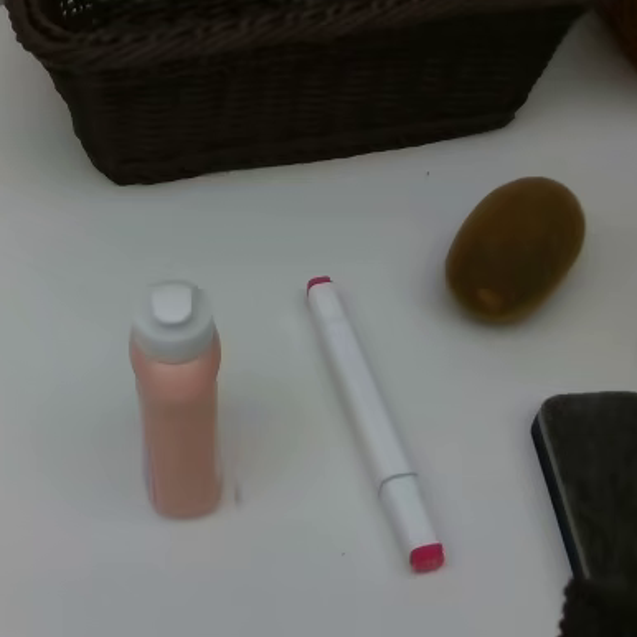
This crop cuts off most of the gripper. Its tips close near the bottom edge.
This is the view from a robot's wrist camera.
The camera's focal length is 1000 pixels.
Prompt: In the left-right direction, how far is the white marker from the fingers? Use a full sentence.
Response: The left/right gap between the gripper fingers and the white marker measures 3.1in to the right.

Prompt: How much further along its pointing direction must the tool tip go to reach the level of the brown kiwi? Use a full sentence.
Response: The approach-axis offset between the TCP and the brown kiwi is 13.6in.

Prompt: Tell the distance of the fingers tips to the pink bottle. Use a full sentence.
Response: Measured at the fingertips, my distance to the pink bottle is 9.0in.

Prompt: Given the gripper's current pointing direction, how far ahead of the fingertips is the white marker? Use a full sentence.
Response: The axial distance from the jaws to the white marker is 10.7in.

